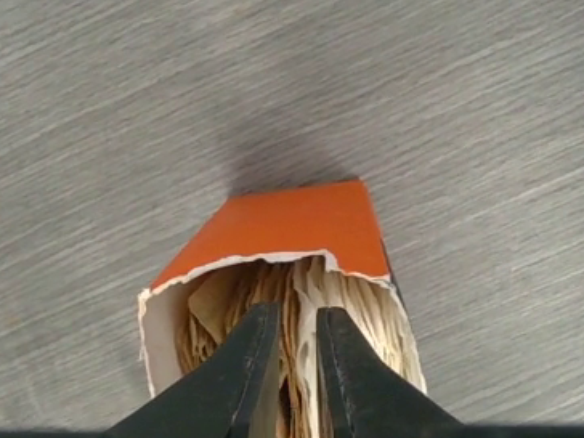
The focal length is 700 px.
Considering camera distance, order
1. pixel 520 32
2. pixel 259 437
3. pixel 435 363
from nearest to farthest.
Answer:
pixel 259 437 → pixel 520 32 → pixel 435 363

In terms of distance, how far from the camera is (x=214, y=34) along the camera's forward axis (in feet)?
0.85

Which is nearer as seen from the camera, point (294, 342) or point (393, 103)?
point (294, 342)

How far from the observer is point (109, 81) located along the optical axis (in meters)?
0.26

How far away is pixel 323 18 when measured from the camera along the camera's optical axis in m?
0.26

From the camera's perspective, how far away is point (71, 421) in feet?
0.95

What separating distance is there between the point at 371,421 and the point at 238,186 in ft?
0.64

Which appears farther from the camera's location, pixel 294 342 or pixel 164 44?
pixel 164 44

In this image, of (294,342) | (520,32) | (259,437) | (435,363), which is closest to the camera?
(259,437)

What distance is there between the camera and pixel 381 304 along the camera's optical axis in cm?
16.1

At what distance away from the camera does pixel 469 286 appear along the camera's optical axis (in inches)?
10.83

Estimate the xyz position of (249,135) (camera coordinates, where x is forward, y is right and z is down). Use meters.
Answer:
(0.267, -0.016, -0.032)

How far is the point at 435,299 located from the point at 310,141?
80mm

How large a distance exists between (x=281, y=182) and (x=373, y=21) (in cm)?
6.9

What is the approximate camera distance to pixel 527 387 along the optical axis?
0.28 meters

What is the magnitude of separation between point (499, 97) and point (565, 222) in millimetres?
56

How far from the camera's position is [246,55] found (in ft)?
0.86

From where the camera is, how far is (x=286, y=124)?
0.27 metres

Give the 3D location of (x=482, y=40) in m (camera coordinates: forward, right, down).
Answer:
(0.258, 0.071, -0.066)

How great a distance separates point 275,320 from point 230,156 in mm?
140

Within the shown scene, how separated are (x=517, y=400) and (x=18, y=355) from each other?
0.676 feet

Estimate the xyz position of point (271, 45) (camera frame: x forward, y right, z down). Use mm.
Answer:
(261, -7, -64)

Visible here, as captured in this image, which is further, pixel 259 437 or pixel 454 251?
pixel 454 251
